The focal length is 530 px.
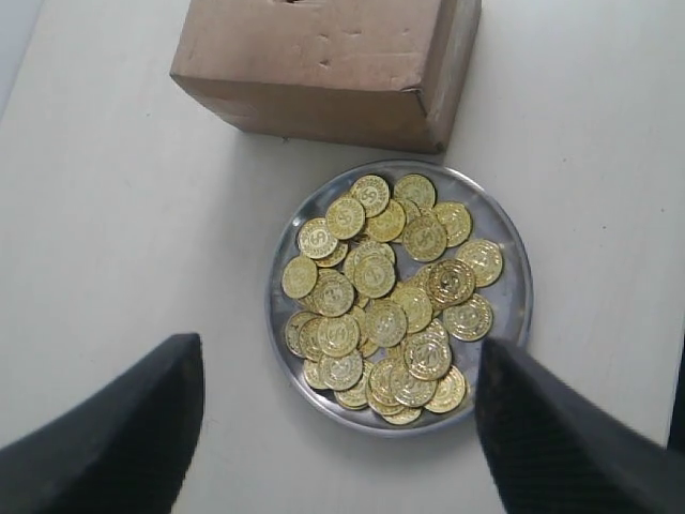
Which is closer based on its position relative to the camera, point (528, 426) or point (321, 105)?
point (528, 426)

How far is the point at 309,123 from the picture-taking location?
413mm

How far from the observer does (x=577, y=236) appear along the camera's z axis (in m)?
0.362

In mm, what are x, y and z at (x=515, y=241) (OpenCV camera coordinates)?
(121, 6, 365)

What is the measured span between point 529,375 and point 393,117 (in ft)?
0.911

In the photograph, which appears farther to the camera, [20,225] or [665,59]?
[20,225]

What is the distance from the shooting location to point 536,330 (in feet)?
1.176

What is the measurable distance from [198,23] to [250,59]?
5.9 cm

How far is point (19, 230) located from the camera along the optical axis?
563mm

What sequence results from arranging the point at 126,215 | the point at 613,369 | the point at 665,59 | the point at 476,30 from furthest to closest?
the point at 126,215, the point at 476,30, the point at 665,59, the point at 613,369

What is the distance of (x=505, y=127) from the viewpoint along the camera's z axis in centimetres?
39.7

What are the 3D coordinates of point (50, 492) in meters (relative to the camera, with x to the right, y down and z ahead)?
(-0.033, 0.030, 0.061)

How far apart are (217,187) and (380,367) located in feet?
0.724

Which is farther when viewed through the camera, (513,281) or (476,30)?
(476,30)

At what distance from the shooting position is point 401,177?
1.344 ft

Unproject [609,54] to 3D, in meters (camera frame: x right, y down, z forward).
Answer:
(0.192, -0.128, 0.381)

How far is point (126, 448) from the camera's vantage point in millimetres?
80

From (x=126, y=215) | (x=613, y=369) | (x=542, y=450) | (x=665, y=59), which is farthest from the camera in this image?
(x=126, y=215)

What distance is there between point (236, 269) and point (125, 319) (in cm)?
12.1

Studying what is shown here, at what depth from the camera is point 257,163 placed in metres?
0.471

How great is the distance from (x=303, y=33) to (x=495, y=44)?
15.9 cm

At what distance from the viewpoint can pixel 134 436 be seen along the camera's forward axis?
0.083m

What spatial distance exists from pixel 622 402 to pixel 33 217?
56.1 cm
